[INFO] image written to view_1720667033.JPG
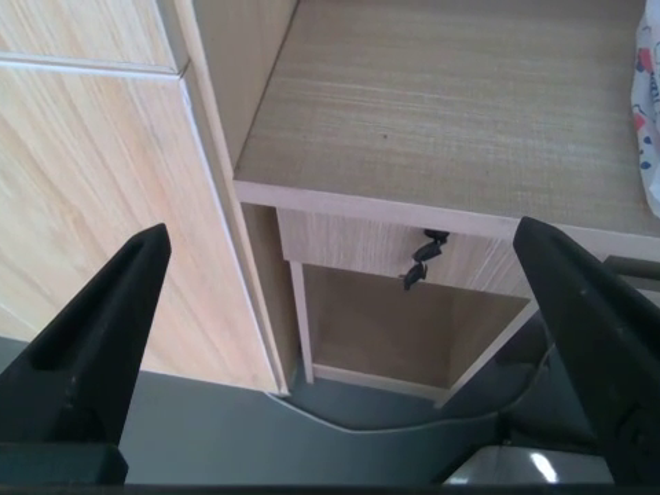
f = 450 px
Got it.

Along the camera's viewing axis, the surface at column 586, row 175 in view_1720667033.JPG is 35.6 cm out.
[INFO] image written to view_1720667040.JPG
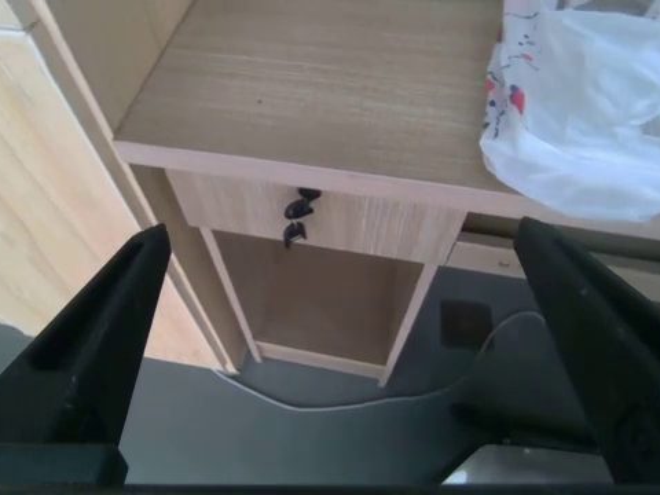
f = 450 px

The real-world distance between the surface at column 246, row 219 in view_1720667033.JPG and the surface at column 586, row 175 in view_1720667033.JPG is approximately 27.0 cm.
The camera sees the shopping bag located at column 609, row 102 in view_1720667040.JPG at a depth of 26.7 cm.
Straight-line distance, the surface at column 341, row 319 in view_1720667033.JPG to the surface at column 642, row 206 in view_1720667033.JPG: 59.0 cm.
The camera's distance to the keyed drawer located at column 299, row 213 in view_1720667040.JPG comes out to 39.4 cm.
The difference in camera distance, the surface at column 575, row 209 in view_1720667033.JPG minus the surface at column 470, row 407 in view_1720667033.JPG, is -56.6 cm.
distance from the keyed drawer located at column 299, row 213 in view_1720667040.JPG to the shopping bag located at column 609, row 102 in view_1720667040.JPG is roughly 23.0 cm
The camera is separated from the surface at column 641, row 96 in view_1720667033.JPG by 37.5 cm.
